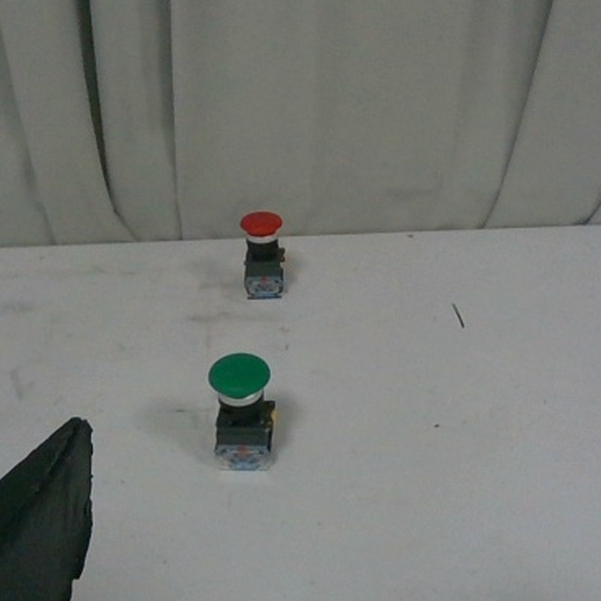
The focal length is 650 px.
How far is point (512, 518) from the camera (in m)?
0.392
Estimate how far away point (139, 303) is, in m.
0.608
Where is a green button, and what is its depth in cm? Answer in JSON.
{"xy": [236, 373], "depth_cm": 39.9}
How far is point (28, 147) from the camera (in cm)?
62.9
